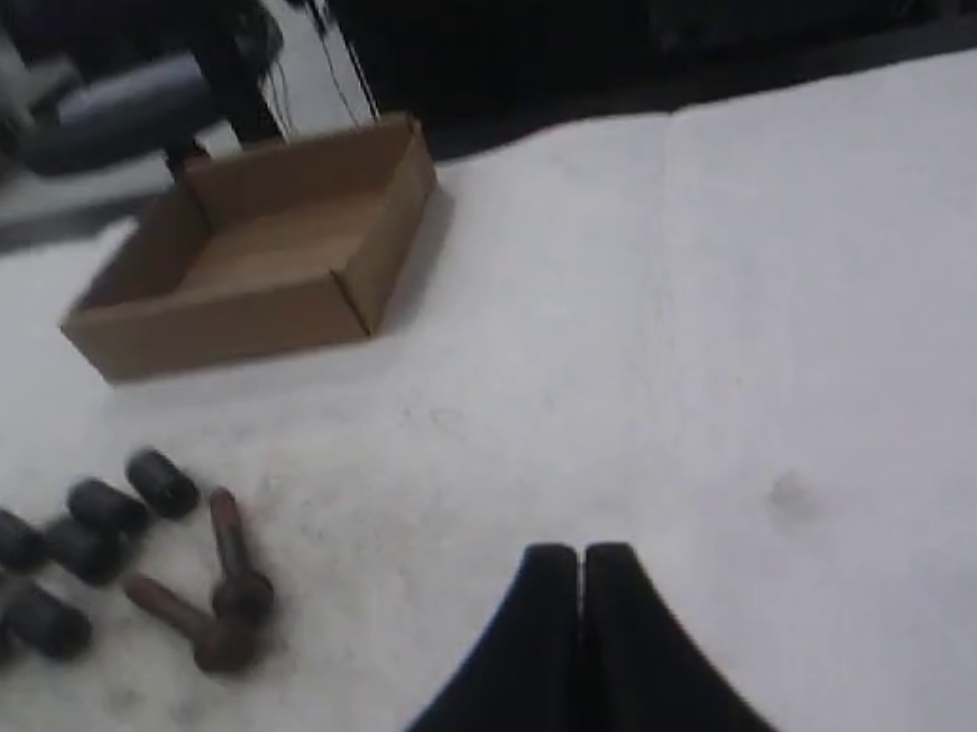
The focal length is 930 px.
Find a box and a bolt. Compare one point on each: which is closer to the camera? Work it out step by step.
Box: at (270, 253), depth ≈ 53.3 cm
Bolt: at (224, 641), depth ≈ 30.6 cm
Comparison: 30.6 < 53.3
Closer to the camera: bolt
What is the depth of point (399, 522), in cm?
34.1
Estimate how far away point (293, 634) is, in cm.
31.3
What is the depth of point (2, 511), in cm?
38.9
